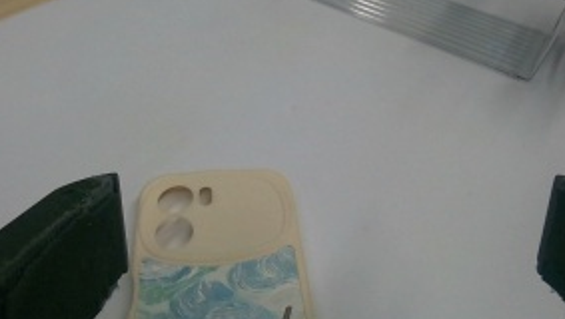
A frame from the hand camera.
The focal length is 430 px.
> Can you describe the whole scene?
A beige phone case with a swirling blue and green design lies on a plain white surface, partly cut off by the bottom of the photo. Dark gripper fingers show at the left and right edges, and a clear, ridged object sits at the top right.
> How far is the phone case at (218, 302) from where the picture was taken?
0.193 m.
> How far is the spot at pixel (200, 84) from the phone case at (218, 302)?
0.171 m.
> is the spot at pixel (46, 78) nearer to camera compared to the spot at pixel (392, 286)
No.
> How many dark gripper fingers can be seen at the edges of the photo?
Two dark gripper fingers are visible.
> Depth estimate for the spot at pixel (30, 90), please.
0.297 m.
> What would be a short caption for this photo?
Painted phone case on a white surface
